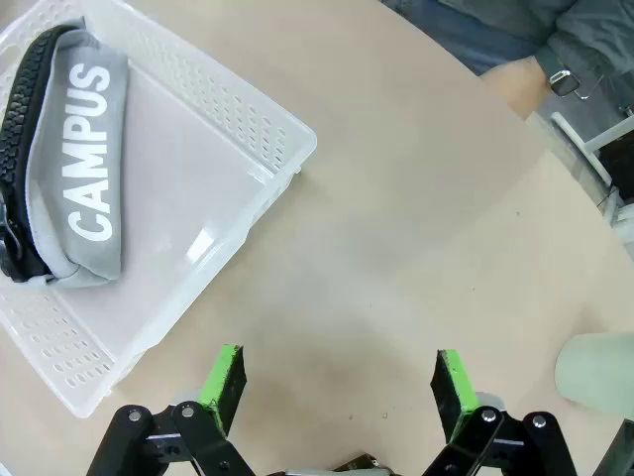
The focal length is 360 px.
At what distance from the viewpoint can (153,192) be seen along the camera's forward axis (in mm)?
254

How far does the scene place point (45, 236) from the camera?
17.7 centimetres

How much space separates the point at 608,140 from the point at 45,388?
1.93 metres

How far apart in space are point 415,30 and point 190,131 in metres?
0.25

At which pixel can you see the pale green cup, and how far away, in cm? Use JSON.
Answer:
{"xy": [597, 370], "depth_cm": 21.9}

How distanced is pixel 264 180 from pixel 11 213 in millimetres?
187

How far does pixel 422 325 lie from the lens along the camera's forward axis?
26.3 cm

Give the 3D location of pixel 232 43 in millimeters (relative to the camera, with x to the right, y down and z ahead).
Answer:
(-78, -188, 286)

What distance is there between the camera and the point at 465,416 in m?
0.10

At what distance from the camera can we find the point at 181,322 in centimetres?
24.3

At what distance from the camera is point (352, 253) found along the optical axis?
0.873 feet

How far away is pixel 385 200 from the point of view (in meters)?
0.28

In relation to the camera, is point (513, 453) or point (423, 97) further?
point (423, 97)

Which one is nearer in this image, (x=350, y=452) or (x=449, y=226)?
(x=350, y=452)

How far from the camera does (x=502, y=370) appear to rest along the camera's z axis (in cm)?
26.6

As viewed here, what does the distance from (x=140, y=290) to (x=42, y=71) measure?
18.7 centimetres

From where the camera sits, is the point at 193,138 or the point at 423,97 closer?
the point at 193,138

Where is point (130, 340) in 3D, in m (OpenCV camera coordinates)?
(-0.140, 0.070, 0.235)
